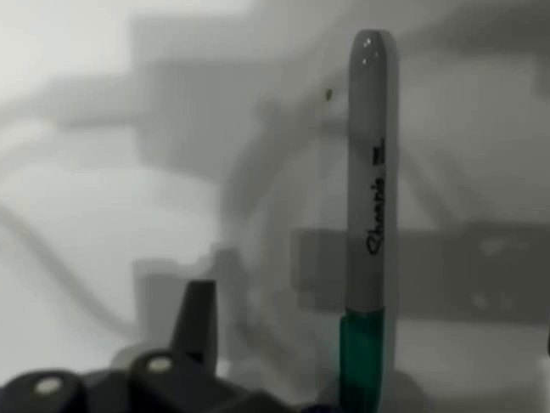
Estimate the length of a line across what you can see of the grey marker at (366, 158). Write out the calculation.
Physical size ≈ 8.7 cm
Opposite edges: (363, 313), (369, 31)
Size in pixels = √((369 − 363)² + (313 − 31)²) = 282 px
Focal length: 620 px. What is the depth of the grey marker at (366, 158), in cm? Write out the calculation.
Distance from the camera = focal length × physical size ÷ size in pixels = 620 × 8.7 ÷ 282 = 19.1 cm
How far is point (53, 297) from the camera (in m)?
0.203
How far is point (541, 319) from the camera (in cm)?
21.9
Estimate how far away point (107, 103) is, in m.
0.180
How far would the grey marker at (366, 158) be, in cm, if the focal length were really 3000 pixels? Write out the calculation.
Distance from the camera = focal length × physical size ÷ size in pixels = 3000 × 8.7 ÷ 282 = 92.6 cm
